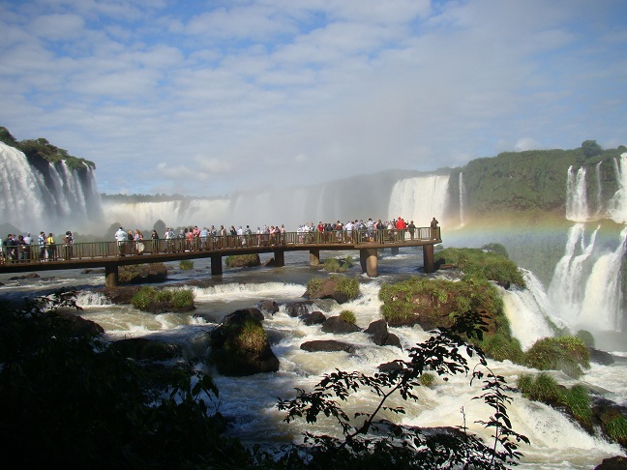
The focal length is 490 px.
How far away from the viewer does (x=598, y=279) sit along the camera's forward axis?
34.1m

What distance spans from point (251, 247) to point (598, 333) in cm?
2213

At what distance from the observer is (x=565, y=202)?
5319 centimetres

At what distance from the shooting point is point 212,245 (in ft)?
88.7

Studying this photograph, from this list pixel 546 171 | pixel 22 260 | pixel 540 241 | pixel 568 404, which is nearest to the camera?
pixel 568 404

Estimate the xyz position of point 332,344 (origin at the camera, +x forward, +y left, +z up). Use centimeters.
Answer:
(1459, -57, -330)

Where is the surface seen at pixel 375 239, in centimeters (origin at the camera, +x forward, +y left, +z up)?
(2744, -353, -25)

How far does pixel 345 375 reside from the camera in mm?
4676

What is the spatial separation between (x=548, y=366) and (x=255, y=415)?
9.43m

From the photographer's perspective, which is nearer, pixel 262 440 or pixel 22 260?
pixel 262 440

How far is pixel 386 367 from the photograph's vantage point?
1301cm

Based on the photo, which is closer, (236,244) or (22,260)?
(22,260)

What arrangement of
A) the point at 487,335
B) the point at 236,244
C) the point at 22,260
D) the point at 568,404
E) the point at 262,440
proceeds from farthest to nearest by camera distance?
the point at 236,244 → the point at 22,260 → the point at 487,335 → the point at 568,404 → the point at 262,440

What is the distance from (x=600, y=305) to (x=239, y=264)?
80.8 feet

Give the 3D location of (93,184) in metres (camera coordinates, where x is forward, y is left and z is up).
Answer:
(52.47, 23.79, 5.49)

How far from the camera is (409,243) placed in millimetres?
27547

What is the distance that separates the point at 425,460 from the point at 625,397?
11639 mm

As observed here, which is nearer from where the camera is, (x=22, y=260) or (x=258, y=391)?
(x=258, y=391)

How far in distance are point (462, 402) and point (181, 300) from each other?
11115mm

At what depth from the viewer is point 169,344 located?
13.4 metres

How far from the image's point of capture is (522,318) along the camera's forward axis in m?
21.4

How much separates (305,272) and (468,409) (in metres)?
18.0

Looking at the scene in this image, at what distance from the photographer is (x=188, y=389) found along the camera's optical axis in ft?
11.7
